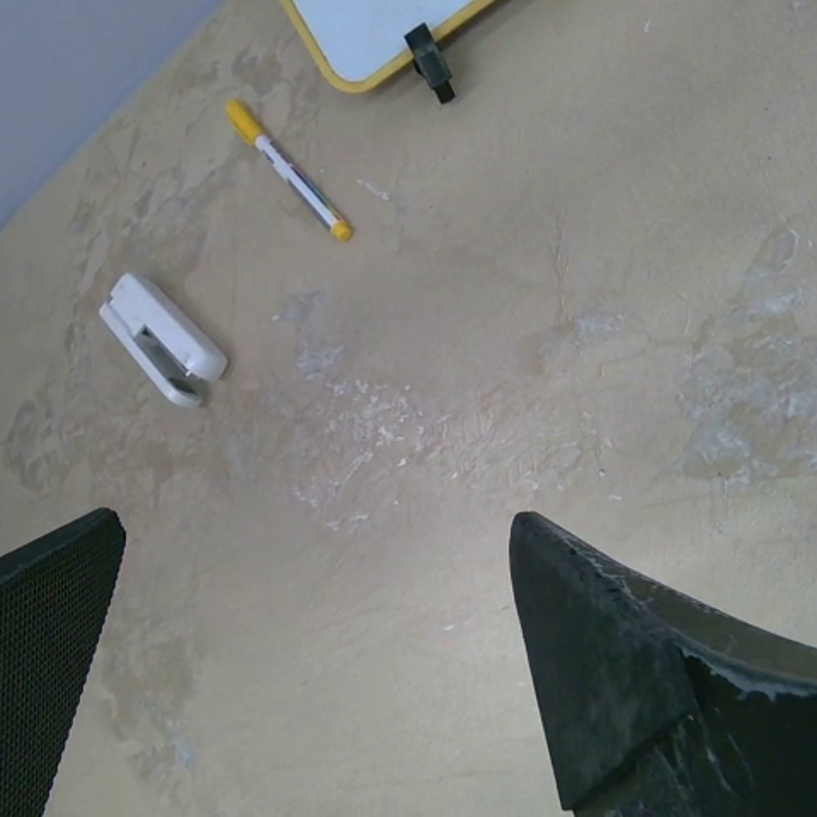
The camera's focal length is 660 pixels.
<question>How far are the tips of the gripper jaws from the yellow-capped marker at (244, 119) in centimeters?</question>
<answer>36.7</answer>
